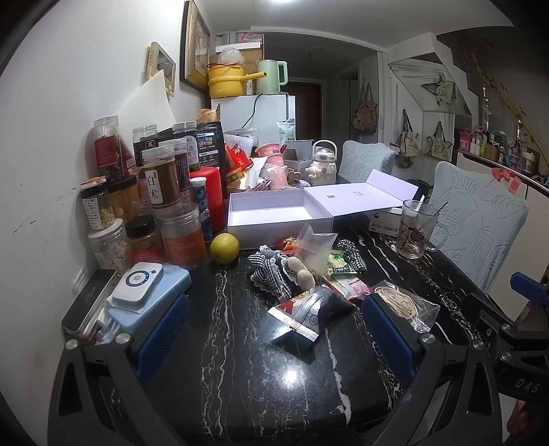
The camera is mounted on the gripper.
How far from the camera would you say the yellow pot is? If it isn't there, say "N/A". Answer: approximately 96.4 cm
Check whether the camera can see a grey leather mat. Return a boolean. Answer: false
How much distance separates the camera from the white fridge? If it isn't there, say "N/A". Answer: approximately 113.0 cm
How far off is the spot at pixel [237, 60] from whoever took this picture? Answer: approximately 90.1 cm
depth from camera for the spot at pixel [325, 187] Answer: approximately 61.5 cm
What's the straight distance from the spot at pixel [352, 94] over to the black marble table near [246, 357]? If it isn't there, say "N/A". Answer: approximately 363.2 cm
